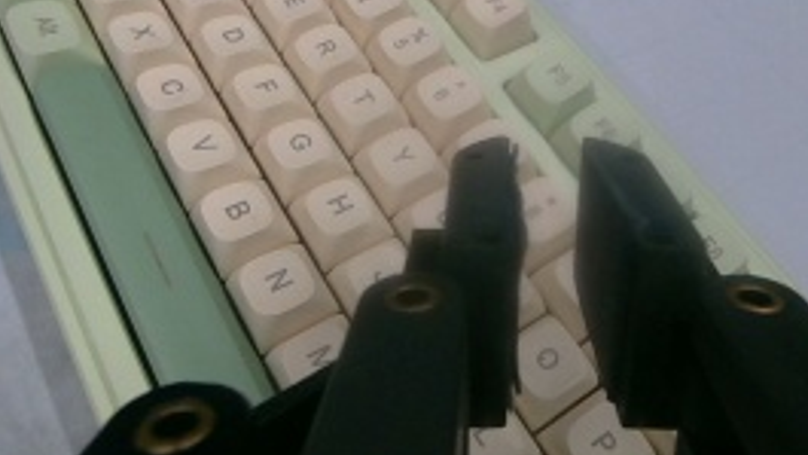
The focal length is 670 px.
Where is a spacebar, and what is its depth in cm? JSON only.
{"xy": [196, 346], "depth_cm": 12.5}
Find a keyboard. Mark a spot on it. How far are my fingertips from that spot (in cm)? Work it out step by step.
Where the fingertips would meet: pixel (545, 215), depth ~ 11.2 cm
Keyboard: pixel (245, 29), depth ~ 16.8 cm
Forward = object depth - fingertip depth = 16.8 - 11.2 = 5.6 cm
Right of the fingertips ~ -7.2 cm
Down from the fingertips ~ -4.4 cm
Straight-line distance = sqrt(forward**2 + right**2 + down**2) = sqrt(5.6**2 + (-7.2)**2 + (-4.4)**2) = 10.1 cm
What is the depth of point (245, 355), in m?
0.127
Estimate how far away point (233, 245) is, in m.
0.136
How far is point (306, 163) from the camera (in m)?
0.149
